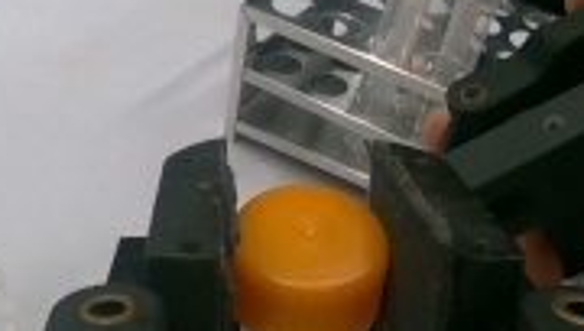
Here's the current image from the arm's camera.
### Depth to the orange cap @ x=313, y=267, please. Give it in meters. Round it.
0.09 m or so.

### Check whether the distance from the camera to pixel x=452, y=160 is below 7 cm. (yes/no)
no

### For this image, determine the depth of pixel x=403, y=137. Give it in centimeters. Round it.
Around 31 cm.

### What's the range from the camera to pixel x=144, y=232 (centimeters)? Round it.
Approximately 29 cm.

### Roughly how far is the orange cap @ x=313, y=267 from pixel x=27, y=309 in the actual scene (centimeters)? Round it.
The distance is about 19 cm.

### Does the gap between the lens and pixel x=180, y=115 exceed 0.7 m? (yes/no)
no

